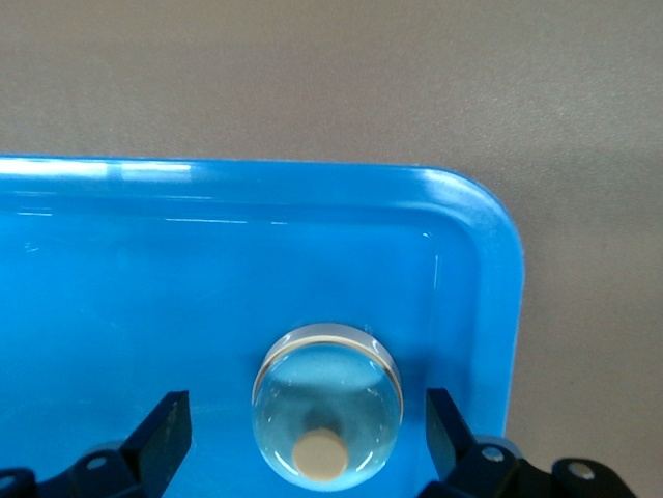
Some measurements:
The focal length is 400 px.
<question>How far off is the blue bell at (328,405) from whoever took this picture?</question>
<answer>about 143 millimeters</answer>
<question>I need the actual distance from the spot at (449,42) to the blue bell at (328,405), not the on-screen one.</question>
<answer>about 142 millimeters</answer>
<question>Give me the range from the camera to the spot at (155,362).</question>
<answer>about 183 millimeters</answer>
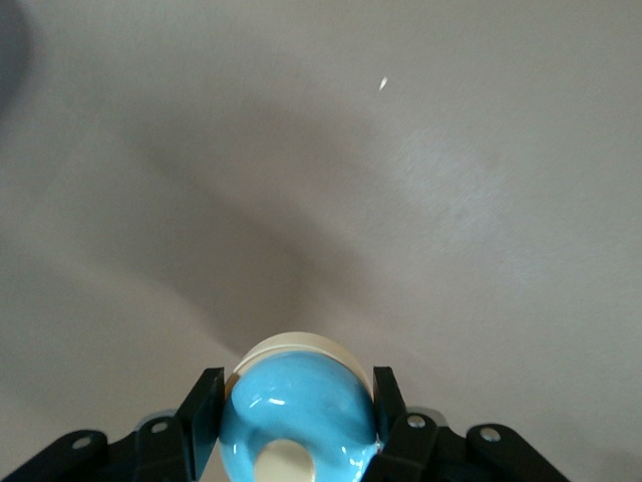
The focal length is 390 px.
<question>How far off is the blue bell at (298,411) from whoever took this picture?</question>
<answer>about 126 millimeters</answer>
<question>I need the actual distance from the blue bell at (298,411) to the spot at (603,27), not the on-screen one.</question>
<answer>about 227 millimeters</answer>
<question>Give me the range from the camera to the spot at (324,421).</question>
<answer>about 126 millimeters</answer>
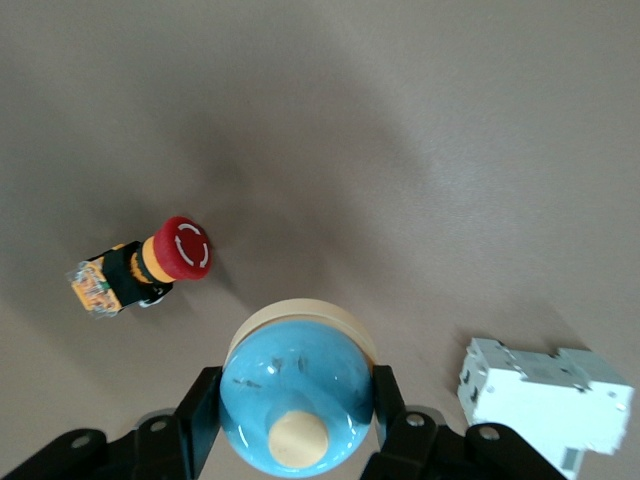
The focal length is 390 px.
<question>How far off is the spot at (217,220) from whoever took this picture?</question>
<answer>about 234 millimeters</answer>
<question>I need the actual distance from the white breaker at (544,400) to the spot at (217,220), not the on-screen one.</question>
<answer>about 209 millimeters</answer>
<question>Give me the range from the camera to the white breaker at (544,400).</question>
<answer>about 205 millimeters</answer>
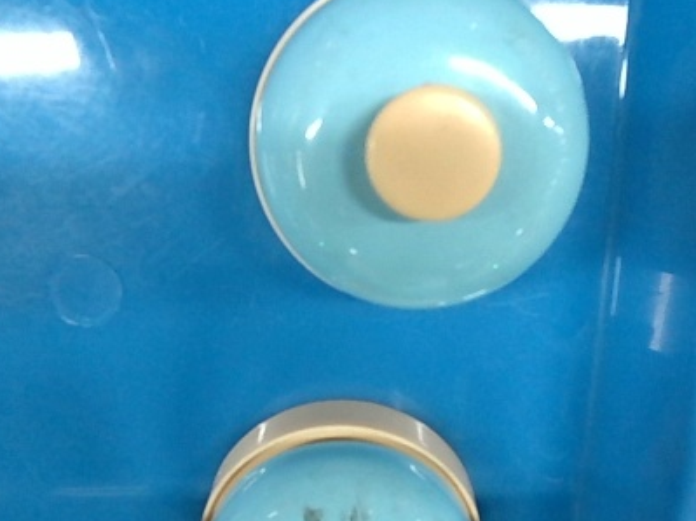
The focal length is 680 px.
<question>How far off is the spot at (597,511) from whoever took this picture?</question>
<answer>about 150 millimeters</answer>
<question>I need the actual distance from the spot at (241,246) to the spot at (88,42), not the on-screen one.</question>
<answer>about 51 millimeters</answer>
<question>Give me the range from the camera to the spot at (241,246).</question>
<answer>about 147 millimeters</answer>
